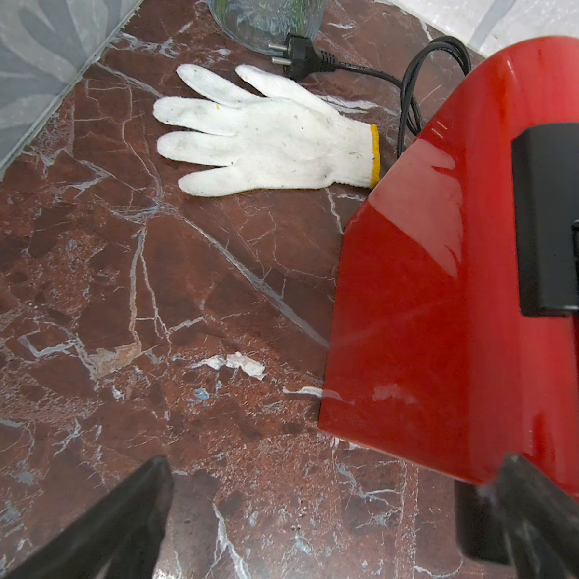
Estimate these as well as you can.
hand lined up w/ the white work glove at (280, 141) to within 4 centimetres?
no
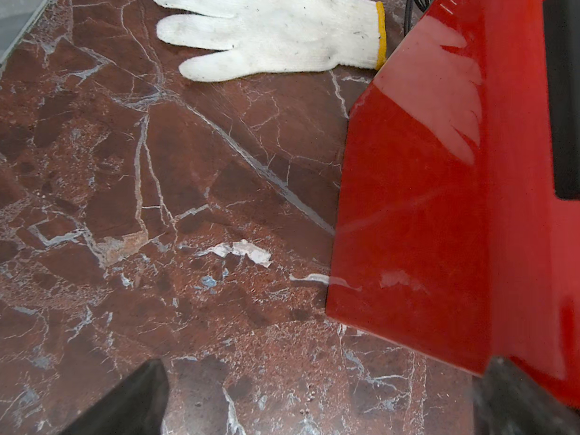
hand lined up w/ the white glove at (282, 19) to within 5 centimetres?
no
